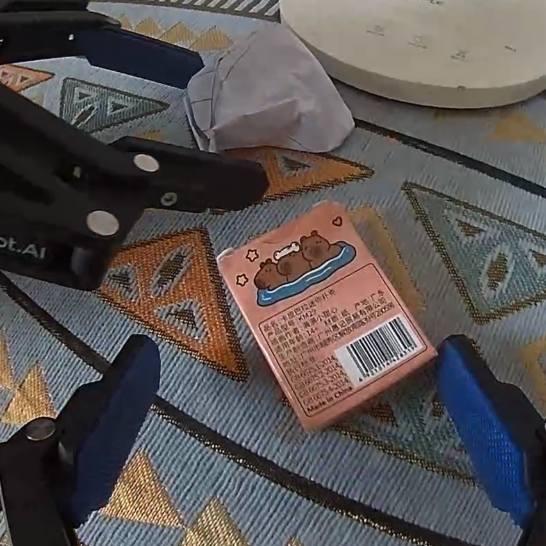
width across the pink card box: 4.0 centimetres
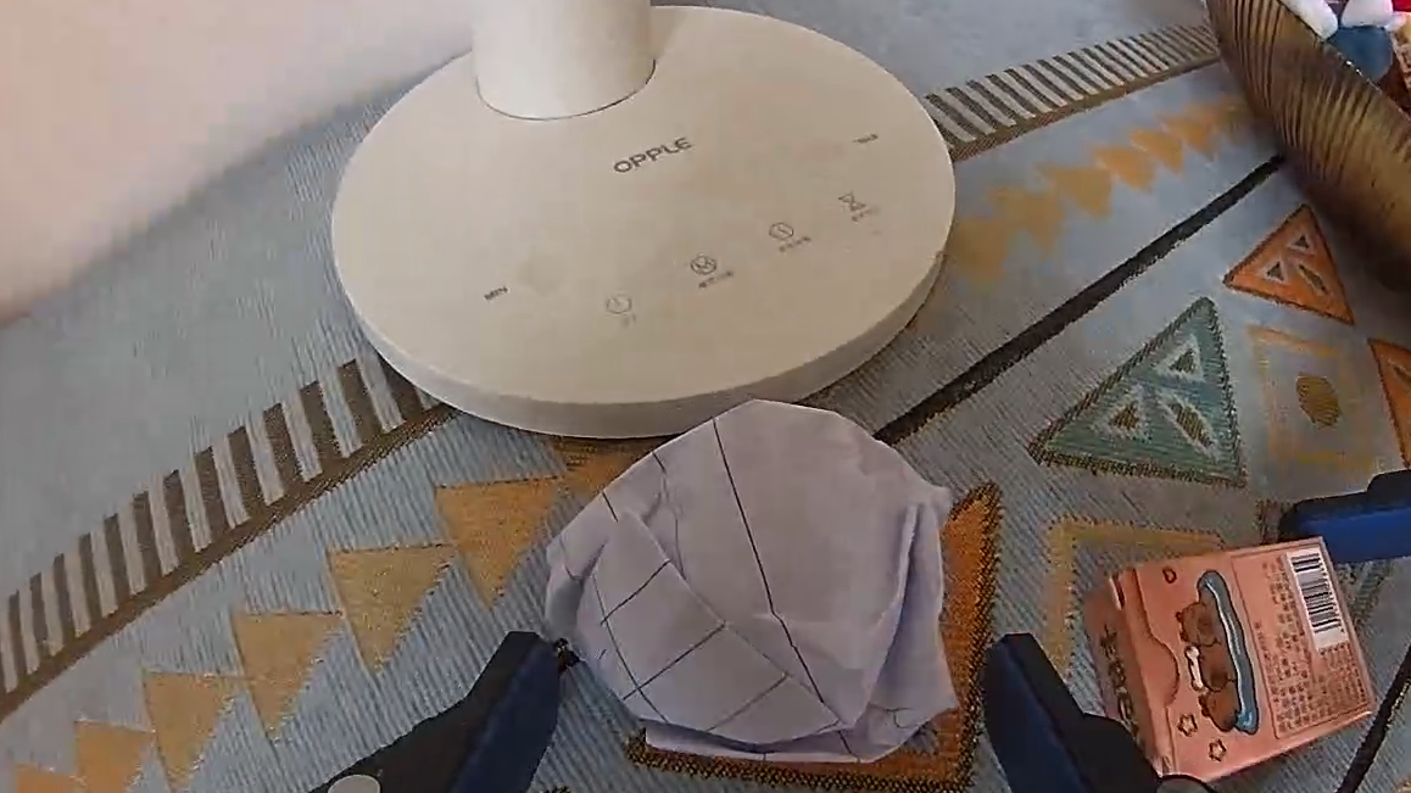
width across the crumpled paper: 6.4 centimetres
